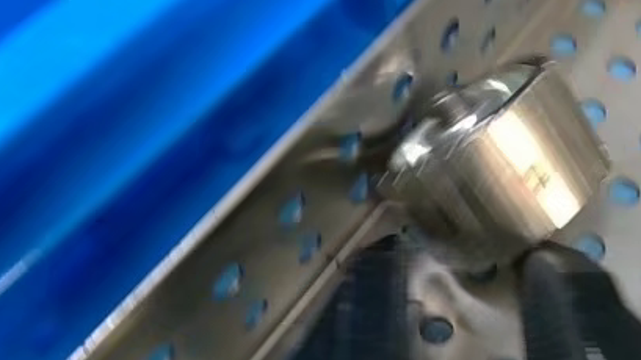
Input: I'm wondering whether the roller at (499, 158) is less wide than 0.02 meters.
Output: No.
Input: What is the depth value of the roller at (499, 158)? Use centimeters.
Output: 9.4 centimeters.
